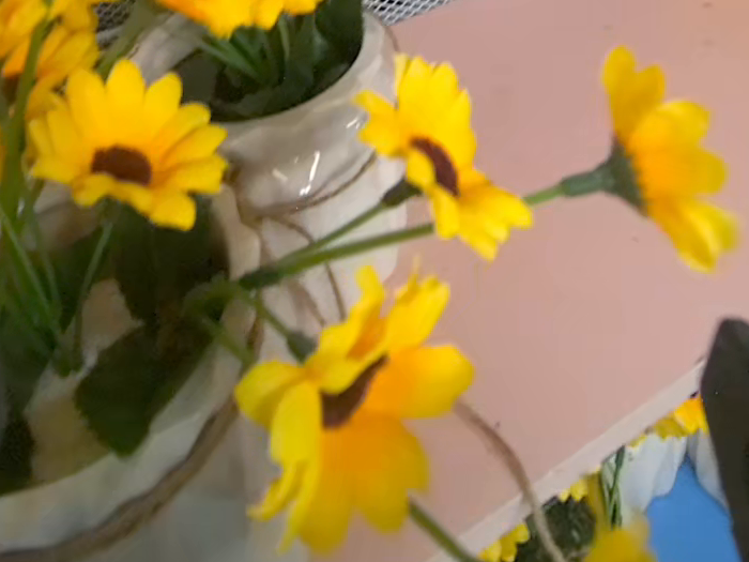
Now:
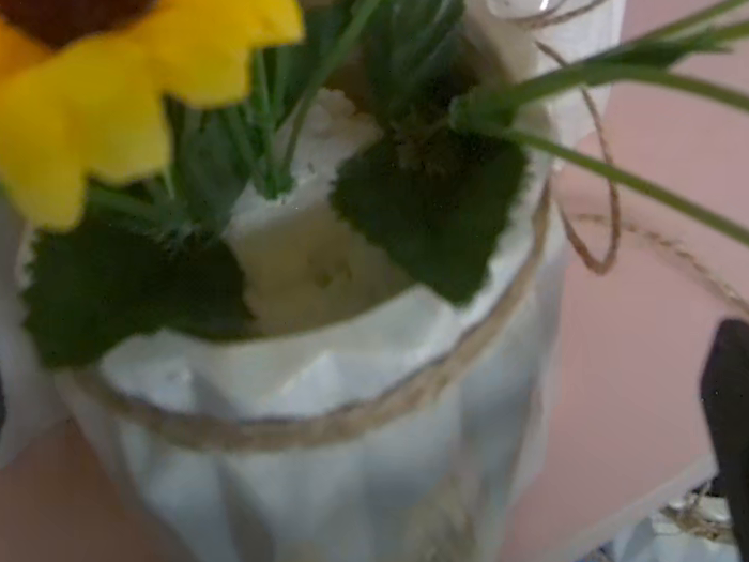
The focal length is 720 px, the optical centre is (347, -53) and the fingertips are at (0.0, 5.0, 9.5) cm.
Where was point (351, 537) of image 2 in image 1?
out of view
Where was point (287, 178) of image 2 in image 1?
[78, 359]
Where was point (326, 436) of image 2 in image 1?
[62, 559]
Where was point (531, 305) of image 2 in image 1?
[222, 452]
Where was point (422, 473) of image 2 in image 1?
out of view
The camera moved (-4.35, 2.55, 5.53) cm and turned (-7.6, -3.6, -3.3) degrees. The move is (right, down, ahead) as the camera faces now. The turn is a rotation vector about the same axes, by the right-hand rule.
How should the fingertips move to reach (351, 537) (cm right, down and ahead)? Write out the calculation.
Match in image 1: out of view, so can't triangulate
Depth ≈ 9.9 cm
Right of the camera ≈ 0.0 cm
Down from the camera ≈ 7.6 cm
Offset = (right, down, depth) - fingertips = (0.0, 7.6, 9.9) - (0.0, 5.0, 9.5) = (0.0, 2.6, 0.4) cm
Between the fingers? no
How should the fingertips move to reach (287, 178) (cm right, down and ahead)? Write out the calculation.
Match in image 1: (78, 359)
Lens distortion: small
Without the rotation = (78, 359) rotated by (7.6, 3.6, 3.3) degrees = (124, 220)
Parallax in x = 124 - 287 = -163 px
Pixels from centre = 124 - 347 = -223 px
Depth = (focal length · move right - pixels from centre · move ahead) / parallax = (720 · (-4.35) - (-223) · 5.53) / (-163) = (-3132 - (-1233.19)) / (-163) = -1898.81 / (-163) = 11.6 cm
Right of the camera ≈ -1.0 cm
Down from the camera ≈ 3.5 cm
Offset = (right, down, depth) - fingertips = (-1.0, 3.5, 11.6) - (0.0, 5.0, 9.5) = (-1.0, -1.5, 2.1) cm
Between the fingers? no
